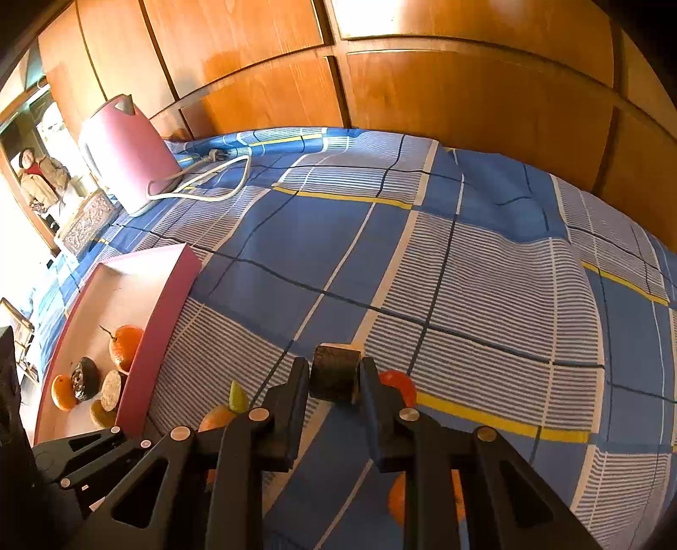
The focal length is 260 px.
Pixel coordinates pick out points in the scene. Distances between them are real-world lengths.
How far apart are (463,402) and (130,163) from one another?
0.557 m

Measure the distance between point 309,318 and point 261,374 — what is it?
0.168 ft

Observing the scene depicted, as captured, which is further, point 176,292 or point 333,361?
point 176,292

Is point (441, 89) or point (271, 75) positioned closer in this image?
point (441, 89)

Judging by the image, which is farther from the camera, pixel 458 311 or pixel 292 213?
pixel 292 213

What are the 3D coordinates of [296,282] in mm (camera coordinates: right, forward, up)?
(-29, 202, 10)

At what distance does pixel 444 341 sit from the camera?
15.3cm

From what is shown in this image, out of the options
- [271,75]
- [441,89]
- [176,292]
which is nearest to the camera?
[176,292]

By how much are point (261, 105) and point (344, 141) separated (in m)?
0.170

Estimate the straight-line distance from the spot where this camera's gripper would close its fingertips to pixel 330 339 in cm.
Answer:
4.1

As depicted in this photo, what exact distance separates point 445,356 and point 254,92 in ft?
1.535

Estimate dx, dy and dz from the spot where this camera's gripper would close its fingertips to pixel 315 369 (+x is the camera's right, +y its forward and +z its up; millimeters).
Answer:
(-10, -4, 0)

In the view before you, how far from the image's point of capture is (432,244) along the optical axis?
0.651ft

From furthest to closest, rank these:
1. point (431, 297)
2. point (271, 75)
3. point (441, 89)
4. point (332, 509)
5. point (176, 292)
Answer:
point (271, 75), point (441, 89), point (176, 292), point (431, 297), point (332, 509)

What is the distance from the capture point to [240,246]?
23.8cm

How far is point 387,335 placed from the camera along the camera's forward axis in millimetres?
164

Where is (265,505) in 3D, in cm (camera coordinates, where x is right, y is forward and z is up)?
(-3.8, 10.8, -11.9)

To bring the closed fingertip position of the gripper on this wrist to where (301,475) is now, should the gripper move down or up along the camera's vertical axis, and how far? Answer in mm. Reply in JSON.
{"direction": "down", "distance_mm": 63}

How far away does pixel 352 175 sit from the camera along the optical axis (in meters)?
0.267

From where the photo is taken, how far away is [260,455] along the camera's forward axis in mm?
66

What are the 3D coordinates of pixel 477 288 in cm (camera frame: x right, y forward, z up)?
(10.4, 16.8, 0.5)

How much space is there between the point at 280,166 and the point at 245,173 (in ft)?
0.161

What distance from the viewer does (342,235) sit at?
22.5cm

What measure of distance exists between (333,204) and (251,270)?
106mm

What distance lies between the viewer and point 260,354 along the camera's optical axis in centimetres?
16.9

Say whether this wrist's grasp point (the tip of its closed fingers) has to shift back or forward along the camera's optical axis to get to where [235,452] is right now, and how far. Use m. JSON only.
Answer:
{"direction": "back", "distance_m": 0.068}

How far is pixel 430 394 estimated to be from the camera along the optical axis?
13.6 centimetres
